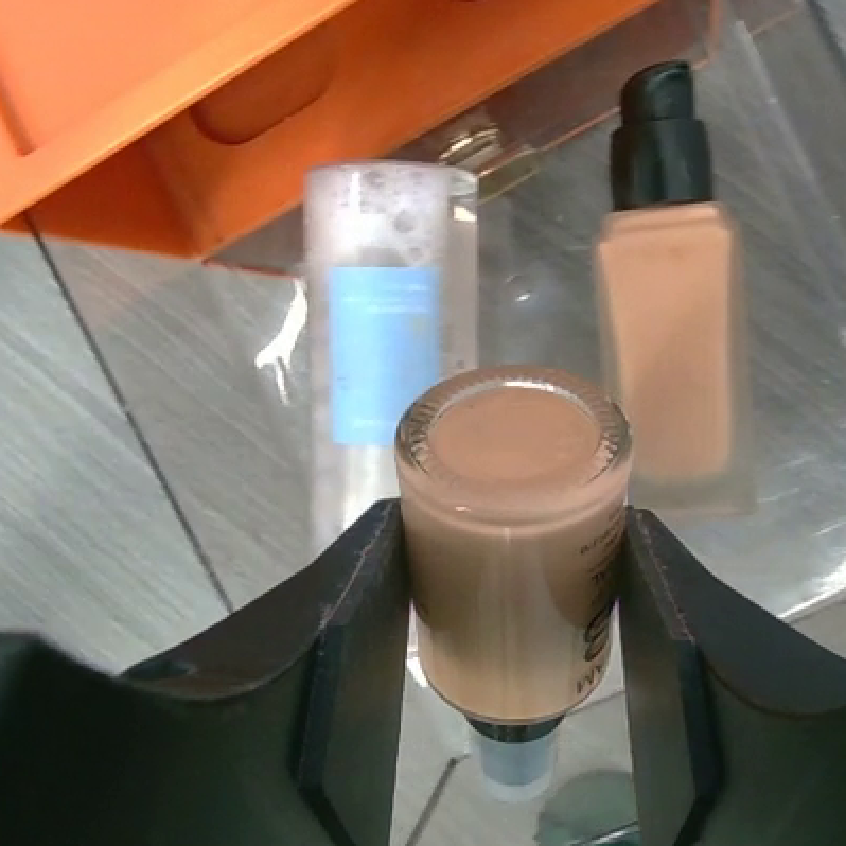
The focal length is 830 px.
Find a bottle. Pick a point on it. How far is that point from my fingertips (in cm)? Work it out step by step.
Where the fingertips would meet: at (519, 519), depth ≈ 14.9 cm
Bottle: at (666, 261), depth ≈ 17.9 cm
Ahead = object depth - fingertip depth = 17.9 - 14.9 = 3.0 cm
Right of the fingertips ≈ 3.1 cm
Down from the fingertips ≈ -5.2 cm
Distance = sqrt(ahead^2 + right^2 + down^2) = sqrt(3.0^2 + 3.1^2 + (-5.2)^2) = 6.8 cm
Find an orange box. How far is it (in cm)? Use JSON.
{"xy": [138, 75], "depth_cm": 16.1}
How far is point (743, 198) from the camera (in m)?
0.278
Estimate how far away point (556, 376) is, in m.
0.137
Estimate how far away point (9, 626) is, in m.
0.349
